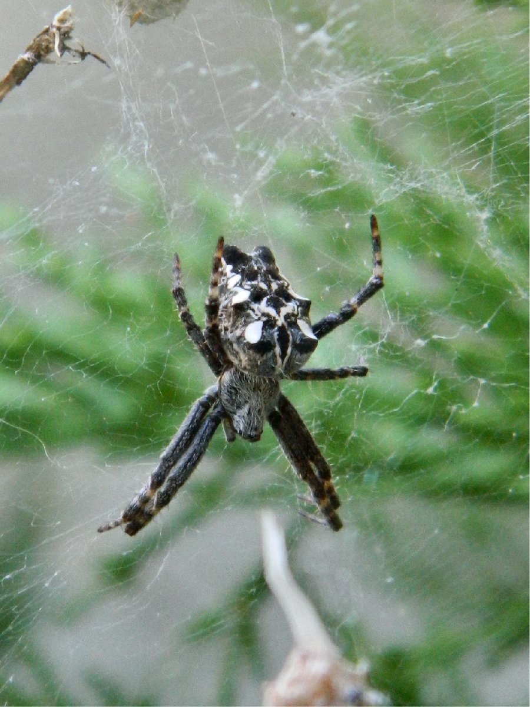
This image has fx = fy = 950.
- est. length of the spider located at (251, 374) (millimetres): 24
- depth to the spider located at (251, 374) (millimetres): 57
